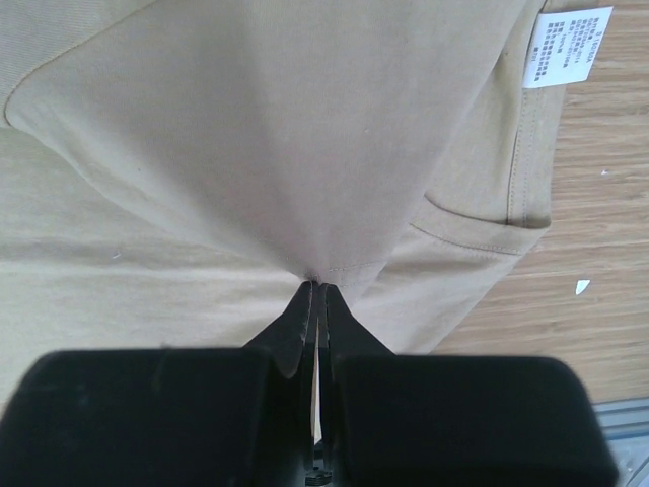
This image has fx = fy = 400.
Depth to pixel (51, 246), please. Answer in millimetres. The camera is 202mm from pixel (51, 246).
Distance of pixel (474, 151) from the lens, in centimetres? Approximately 20.3cm.
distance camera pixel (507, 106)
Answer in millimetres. I'd estimate 191mm.
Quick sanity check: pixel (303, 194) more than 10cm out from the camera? Yes.
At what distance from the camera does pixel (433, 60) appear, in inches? It's 6.8in away.
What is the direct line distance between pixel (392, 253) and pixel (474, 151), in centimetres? Looks like 7.1cm.
